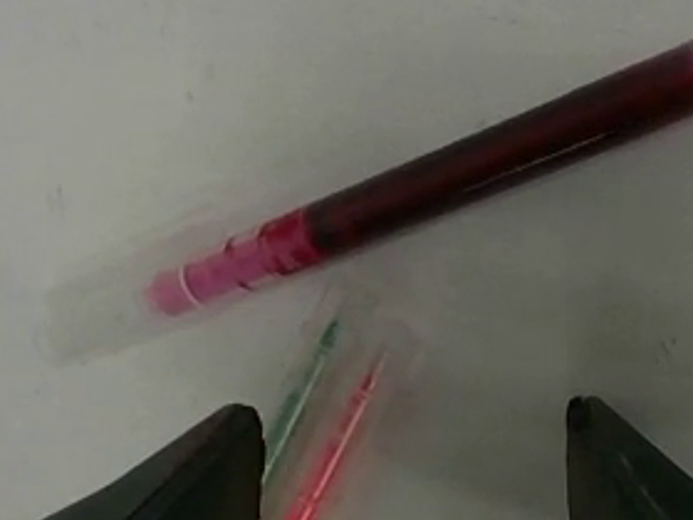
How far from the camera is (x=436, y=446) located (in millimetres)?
161

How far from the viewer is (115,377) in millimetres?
193

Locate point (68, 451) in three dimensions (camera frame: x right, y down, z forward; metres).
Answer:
(-0.056, 0.039, 0.204)

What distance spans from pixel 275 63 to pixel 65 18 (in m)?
0.044

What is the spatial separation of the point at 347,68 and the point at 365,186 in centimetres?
1.9

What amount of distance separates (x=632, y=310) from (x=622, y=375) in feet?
0.033

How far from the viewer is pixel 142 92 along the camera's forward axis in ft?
0.576

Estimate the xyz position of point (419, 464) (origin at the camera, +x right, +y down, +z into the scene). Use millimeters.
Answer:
(12, 34, 163)

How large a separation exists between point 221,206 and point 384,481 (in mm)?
55

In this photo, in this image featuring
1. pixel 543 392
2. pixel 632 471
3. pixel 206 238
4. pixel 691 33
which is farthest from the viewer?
pixel 206 238

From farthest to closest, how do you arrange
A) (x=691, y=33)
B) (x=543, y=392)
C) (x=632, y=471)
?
(x=543, y=392), (x=691, y=33), (x=632, y=471)

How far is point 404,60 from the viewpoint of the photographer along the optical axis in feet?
0.491

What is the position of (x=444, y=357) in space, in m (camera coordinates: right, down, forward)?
(0.016, 0.016, 0.157)

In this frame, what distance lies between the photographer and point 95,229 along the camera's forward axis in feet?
0.615

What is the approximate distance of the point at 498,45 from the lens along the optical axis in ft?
0.465

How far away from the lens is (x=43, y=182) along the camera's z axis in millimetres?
192

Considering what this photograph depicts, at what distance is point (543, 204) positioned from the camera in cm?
14.3

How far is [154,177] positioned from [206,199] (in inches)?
0.46

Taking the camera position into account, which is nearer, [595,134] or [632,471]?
[632,471]

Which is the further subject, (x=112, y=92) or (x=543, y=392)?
(x=112, y=92)

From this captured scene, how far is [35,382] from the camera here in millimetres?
204

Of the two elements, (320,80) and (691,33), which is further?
(320,80)

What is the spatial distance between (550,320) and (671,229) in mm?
23
